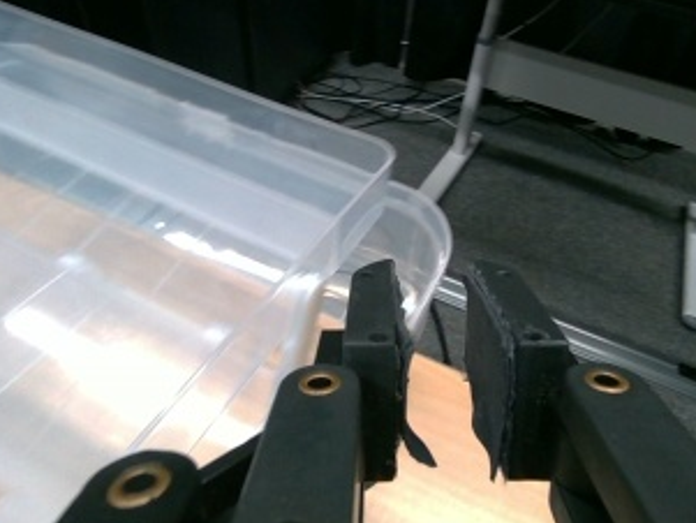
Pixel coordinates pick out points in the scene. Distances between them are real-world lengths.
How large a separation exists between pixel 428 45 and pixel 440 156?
50.8cm

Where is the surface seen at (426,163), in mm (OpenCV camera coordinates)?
(253, -313, 1592)

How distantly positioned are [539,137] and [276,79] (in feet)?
3.02

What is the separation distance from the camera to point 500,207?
57.68 inches

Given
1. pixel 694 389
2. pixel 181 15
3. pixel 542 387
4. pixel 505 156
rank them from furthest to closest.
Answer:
pixel 505 156 → pixel 181 15 → pixel 694 389 → pixel 542 387

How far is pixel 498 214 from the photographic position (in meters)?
1.44

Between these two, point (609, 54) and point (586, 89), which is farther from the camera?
point (609, 54)

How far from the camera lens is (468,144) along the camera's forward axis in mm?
1579

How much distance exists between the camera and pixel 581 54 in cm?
149.3

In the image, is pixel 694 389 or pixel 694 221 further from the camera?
pixel 694 221

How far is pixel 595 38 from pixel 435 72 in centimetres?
61.2

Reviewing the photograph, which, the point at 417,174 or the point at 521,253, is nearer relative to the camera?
the point at 521,253

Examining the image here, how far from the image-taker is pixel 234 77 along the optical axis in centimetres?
149.6

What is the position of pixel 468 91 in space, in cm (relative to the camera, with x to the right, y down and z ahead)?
(35.3, -49.6, 144.5)

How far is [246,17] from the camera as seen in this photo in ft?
4.50

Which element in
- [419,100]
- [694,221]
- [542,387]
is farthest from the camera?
[419,100]

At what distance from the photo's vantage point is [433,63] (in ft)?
6.17

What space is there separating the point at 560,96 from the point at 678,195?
559 mm

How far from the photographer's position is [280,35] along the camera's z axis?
1549mm

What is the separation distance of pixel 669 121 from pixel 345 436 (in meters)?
1.54

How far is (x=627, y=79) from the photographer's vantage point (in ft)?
4.17

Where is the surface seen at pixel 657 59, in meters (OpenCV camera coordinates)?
(0.921, -0.602, 1.418)

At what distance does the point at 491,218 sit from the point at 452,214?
0.376 ft
